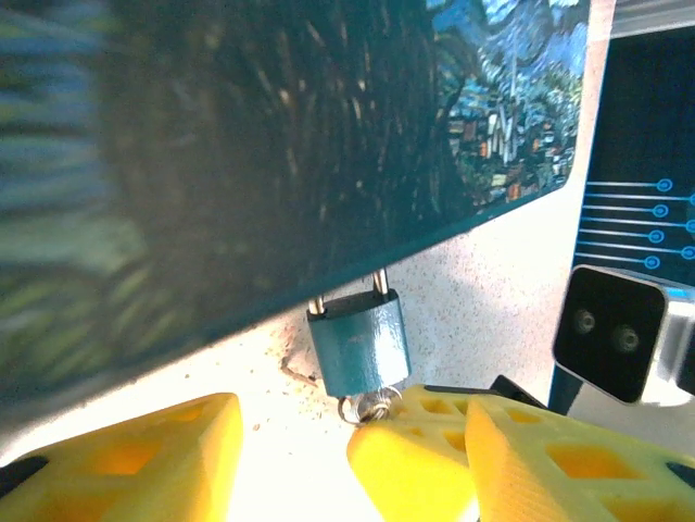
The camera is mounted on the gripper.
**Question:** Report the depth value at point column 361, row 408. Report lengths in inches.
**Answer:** 4.8

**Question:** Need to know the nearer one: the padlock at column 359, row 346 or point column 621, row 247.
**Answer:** padlock at column 359, row 346

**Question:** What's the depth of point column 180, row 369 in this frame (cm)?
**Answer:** 11.8

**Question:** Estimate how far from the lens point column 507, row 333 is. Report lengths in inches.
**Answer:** 14.7

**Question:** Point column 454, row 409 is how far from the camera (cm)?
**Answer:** 13.9

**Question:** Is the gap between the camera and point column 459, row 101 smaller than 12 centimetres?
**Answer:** Yes.

